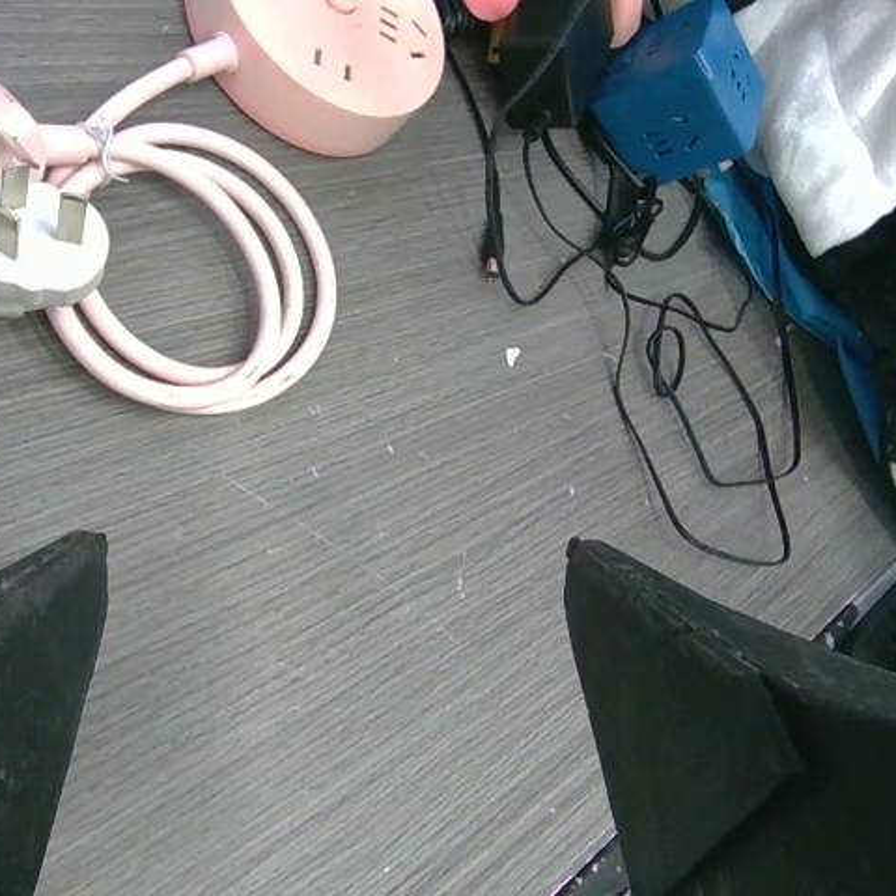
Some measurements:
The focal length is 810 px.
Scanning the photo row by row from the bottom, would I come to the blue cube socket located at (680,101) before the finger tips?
No.
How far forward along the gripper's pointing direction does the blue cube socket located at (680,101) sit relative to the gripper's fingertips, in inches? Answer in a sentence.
The remaining forward travel before the fingers are even with the blue cube socket located at (680,101) is 11.4 inches.
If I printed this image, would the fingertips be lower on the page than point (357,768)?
No.
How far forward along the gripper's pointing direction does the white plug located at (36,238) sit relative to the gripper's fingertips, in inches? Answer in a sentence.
The remaining forward travel before the fingers are even with the white plug located at (36,238) is 3.4 inches.
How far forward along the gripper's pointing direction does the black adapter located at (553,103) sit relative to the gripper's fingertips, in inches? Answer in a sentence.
The remaining forward travel before the fingers are even with the black adapter located at (553,103) is 10.7 inches.
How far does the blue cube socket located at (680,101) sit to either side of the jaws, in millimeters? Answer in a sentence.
The lateral move that lines the hand up with the blue cube socket located at (680,101) is 161 millimeters right.
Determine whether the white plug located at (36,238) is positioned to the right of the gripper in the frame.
No.
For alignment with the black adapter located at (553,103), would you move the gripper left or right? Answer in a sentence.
The black adapter located at (553,103) lies to the gripper's right.
